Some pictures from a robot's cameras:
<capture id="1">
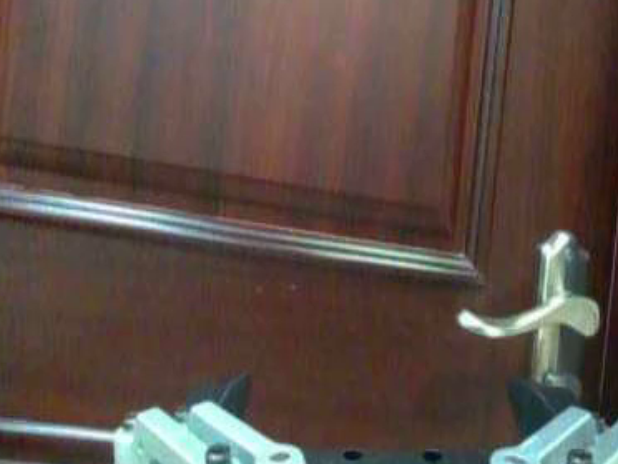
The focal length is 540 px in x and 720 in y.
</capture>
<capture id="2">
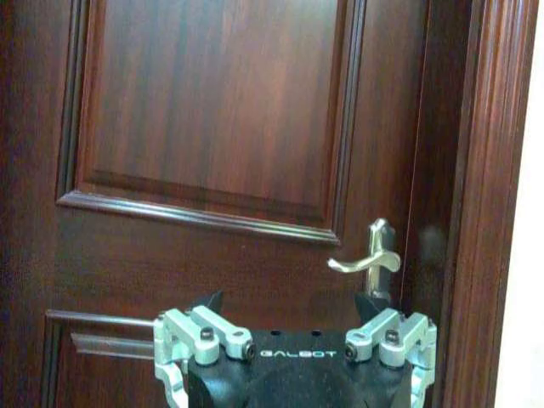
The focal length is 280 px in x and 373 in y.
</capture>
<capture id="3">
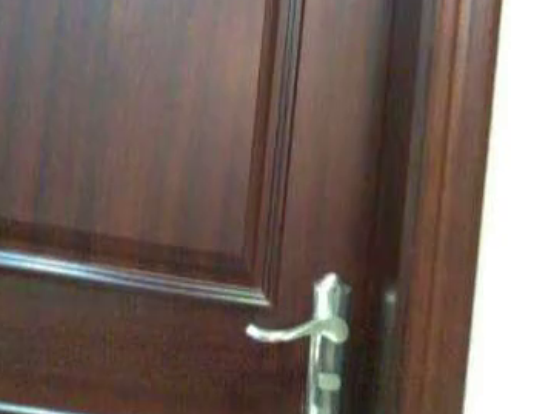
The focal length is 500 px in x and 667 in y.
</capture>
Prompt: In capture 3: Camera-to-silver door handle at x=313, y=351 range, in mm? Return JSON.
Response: {"answer_mm": 609}

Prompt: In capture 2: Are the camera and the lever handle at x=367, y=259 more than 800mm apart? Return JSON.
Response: {"answer": false}

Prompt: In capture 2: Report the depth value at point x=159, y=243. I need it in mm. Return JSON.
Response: {"answer_mm": 443}

